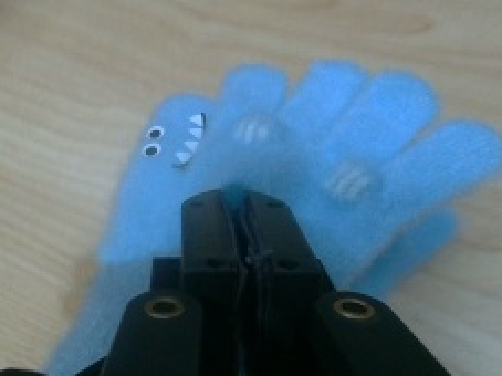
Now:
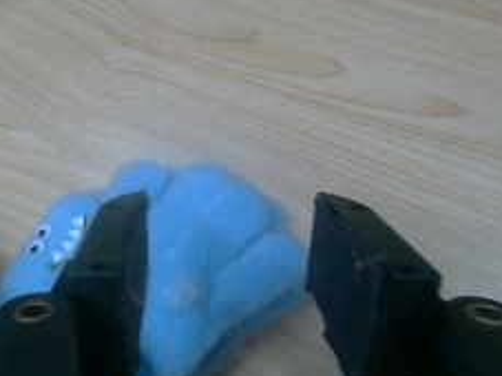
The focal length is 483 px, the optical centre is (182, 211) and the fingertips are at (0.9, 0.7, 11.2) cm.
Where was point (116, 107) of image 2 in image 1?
[208, 77]
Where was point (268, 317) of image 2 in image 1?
[424, 250]
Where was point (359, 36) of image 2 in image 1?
out of view
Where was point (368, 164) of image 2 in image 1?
[479, 109]
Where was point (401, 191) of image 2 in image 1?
out of view
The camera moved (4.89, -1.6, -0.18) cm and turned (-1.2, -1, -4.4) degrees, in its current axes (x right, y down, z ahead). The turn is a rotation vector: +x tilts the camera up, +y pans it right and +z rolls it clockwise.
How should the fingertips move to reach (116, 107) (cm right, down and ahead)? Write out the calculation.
In image 1: (208, 77)
Lens distortion: small
Without the rotation = (208, 77) rotated by (1.2, 1, 4.4) degrees = (227, 69)
Disparity in x = 227 - 116 = 111 px
Pixels from centre = 227 - 182 = 45 px
Depth = (focal length × move right - pixels from centre × move ahead) / disparity = (483 × 4.89 - 45 × (-0.18)) / 111 = (2361.87 - (-8.1)) / 111 = 2369.97 / 111 = 21.4 cm
Right of the camera = (x - centre x) × depth / focal length = (116 - 182) × 21.4 / 483 = -2.9 cm
Down from the camera = (y - centre y) × depth / focal length = (107 - 211) × 21.4 / 483 = -4.6 cm
From the fingertips = (right, down, depth) - fingertips = (-2.9, -4.6, 21.4) - (0.9, 0.7, 11.2) = (-3.8, -5.3, 10.2) cm
Between the fingers? no
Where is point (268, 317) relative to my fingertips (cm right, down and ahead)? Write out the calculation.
In image 1: (424, 250)
Lens distortion: small
Without the rotation = (424, 250) rotated by (1.2, 1, 4.4) degrees = (431, 259)
Disparity in x = 431 - 268 = 163 px
Pixels from centre = 431 - 182 = 249 px
Depth = (focal length × move right - pixels from centre × move ahead) / disparity = (483 × 4.89 - 249 × (-0.18)) / 163 = (2361.87 - (-44.82)) / 163 = 2406.69 / 163 = 14.8 cm
Right of the camera = (x - centre x) × depth / focal length = (268 - 182) × 14.8 / 483 = 2.6 cm
Down from the camera = (y - centre y) × depth / focal length = (317 - 211) × 14.8 / 483 = 3.2 cm
From the fingertips = (right, down, depth) - fingertips = (2.6, 3.2, 14.8) - (0.9, 0.7, 11.2) = (1.7, 2.5, 3.6) cm
Between the fingers? no
